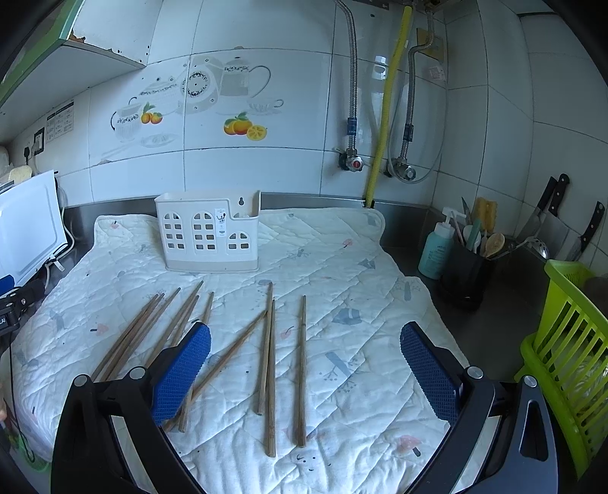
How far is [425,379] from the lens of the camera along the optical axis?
0.251ft

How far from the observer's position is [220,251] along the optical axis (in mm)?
406

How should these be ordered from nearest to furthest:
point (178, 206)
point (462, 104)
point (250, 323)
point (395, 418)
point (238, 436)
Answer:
point (238, 436) < point (395, 418) < point (250, 323) < point (178, 206) < point (462, 104)

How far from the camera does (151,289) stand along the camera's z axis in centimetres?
34.9

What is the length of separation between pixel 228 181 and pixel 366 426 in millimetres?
537

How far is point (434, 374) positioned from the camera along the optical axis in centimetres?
7.0

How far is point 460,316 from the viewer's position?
0.358 metres

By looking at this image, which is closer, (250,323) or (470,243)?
(250,323)

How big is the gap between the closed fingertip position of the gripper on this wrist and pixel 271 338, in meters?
0.180

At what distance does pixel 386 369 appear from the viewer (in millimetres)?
255

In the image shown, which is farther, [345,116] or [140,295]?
[345,116]

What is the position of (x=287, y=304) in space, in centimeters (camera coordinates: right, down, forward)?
(-2.4, 7.2, 35.8)

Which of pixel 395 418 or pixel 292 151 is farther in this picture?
pixel 292 151

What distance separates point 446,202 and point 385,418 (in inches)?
21.36

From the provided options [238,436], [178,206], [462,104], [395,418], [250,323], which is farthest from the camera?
[462,104]

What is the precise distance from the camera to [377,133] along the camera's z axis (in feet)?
1.595

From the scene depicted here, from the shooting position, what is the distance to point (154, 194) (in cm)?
49.6

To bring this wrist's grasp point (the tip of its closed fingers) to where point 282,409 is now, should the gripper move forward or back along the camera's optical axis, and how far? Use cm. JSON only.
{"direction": "forward", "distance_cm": 7.6}

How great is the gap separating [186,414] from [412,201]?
658mm

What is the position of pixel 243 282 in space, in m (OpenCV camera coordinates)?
(-0.105, 0.043, 0.400)

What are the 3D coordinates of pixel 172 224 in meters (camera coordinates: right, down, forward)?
(-0.234, -0.060, 0.370)

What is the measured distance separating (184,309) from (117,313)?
0.410ft

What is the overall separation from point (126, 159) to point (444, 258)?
2.644ft

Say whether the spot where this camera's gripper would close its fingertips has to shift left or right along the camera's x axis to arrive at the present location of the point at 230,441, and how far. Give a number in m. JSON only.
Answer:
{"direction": "left", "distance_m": 0.071}

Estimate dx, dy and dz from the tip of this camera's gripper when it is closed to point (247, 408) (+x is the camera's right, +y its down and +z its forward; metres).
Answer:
(-0.058, 0.119, 0.073)

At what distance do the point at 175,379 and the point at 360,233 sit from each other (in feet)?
1.790

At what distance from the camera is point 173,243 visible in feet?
1.274
